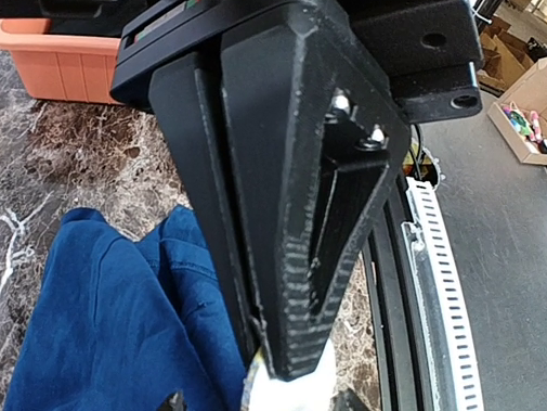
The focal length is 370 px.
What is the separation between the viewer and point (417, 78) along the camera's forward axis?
0.310ft

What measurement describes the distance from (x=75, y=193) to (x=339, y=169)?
0.290 m

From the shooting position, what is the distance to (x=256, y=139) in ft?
0.232

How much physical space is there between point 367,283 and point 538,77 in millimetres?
553

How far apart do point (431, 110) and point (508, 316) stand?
398mm

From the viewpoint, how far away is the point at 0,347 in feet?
0.716

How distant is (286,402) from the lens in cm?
8.3

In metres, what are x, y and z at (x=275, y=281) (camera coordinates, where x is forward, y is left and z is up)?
(0.075, 0.000, -0.015)

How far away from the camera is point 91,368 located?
204 mm

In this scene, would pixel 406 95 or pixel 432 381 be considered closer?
pixel 406 95

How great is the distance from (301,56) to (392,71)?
43mm

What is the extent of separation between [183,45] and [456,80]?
0.232ft

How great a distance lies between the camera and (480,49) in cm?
7.9

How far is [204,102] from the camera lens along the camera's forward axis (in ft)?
0.252

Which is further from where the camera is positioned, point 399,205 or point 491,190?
point 491,190

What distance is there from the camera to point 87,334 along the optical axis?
21.2 centimetres

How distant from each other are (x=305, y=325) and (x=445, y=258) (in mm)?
370

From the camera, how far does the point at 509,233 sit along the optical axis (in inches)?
18.20

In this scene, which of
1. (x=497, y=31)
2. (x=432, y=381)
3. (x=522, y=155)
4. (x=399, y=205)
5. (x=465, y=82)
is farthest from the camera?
(x=497, y=31)

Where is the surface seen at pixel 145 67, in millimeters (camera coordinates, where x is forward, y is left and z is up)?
(89, 33, 36)

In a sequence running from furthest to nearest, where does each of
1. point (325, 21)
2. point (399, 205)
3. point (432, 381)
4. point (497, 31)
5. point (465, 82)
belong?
point (497, 31), point (399, 205), point (432, 381), point (465, 82), point (325, 21)

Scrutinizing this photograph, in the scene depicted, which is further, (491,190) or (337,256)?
(491,190)

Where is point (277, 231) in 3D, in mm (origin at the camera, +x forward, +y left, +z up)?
(72, -1, -5)
